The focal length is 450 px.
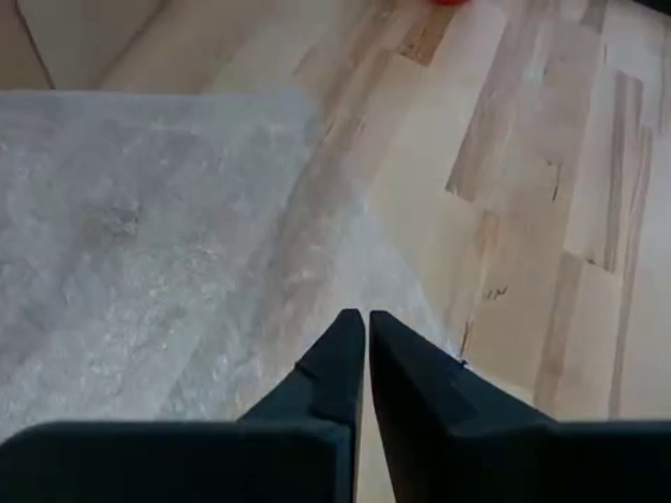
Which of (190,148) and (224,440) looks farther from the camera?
(190,148)

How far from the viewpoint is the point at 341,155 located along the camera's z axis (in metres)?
0.309

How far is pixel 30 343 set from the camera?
0.725 feet

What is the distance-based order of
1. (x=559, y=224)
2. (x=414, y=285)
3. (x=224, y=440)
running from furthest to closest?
1. (x=559, y=224)
2. (x=414, y=285)
3. (x=224, y=440)

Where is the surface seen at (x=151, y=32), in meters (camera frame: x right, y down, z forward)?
(-0.134, -0.160, 0.327)

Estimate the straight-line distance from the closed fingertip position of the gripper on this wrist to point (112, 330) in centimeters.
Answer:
17.5

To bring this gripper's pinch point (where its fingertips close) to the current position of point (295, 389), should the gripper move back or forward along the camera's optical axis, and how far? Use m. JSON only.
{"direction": "back", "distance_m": 0.044}

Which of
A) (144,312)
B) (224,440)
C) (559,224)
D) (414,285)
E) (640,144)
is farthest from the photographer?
(640,144)

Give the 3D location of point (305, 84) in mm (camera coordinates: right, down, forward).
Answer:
(-22, -122, 332)

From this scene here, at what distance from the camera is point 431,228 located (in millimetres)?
295

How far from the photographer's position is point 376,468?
0.739 ft

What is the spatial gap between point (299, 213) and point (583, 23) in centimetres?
35.5

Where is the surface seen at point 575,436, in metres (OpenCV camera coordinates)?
(0.019, 0.014, 0.035)

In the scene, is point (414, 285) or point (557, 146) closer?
point (414, 285)

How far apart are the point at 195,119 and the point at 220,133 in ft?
0.064

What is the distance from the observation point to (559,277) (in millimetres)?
297

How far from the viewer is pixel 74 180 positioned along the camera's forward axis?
265 mm

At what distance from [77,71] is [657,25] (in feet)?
1.717

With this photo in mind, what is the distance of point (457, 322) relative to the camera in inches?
10.58

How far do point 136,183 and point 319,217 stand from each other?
0.113 metres

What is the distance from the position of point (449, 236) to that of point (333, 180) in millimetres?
84

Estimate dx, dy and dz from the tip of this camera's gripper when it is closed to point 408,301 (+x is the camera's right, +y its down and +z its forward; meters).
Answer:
(0.035, 0.009, 0.160)

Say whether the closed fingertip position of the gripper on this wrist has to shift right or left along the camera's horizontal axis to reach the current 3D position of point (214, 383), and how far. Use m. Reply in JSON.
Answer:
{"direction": "left", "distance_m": 0.070}

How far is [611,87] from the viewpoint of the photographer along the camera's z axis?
395mm

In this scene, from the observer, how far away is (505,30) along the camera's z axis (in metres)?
0.404

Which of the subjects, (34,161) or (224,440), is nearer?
(224,440)

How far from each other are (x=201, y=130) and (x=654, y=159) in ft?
1.146
